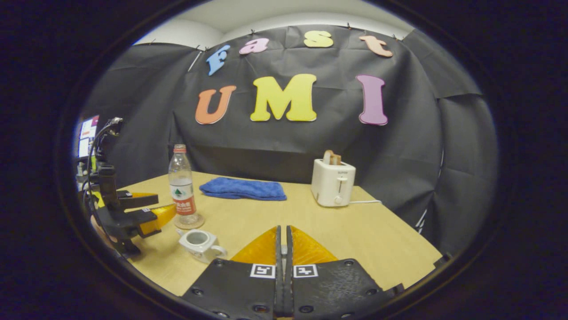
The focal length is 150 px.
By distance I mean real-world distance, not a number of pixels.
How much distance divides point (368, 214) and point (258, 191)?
1.367 ft

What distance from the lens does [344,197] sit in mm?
467

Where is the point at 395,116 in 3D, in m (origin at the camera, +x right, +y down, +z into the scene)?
(0.533, -0.301, 0.477)

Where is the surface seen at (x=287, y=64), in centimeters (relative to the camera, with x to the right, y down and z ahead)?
(3.7, -67.7, 59.2)

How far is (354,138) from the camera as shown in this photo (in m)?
0.60

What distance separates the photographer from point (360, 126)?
0.57 m

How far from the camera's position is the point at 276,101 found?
0.66 metres

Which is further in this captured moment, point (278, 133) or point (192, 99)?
point (192, 99)

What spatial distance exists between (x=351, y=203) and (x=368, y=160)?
0.915 ft

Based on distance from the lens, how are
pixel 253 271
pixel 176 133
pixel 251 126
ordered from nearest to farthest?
pixel 253 271 → pixel 251 126 → pixel 176 133

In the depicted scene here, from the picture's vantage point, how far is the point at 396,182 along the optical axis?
0.57 meters

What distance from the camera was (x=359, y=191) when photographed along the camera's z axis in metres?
0.63

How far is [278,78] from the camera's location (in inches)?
24.66

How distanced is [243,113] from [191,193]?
0.61 meters

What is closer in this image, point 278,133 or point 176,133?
point 278,133

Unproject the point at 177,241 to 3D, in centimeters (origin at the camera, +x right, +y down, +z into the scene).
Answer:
(-23.7, 17.5, 23.4)

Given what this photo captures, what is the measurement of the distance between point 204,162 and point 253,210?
2.031 ft

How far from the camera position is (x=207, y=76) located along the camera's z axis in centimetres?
73.4

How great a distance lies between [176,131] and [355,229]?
1.20 metres

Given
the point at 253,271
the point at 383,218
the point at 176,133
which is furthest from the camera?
the point at 176,133

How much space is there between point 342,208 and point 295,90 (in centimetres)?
63.8

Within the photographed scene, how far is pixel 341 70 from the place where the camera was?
1.699 feet
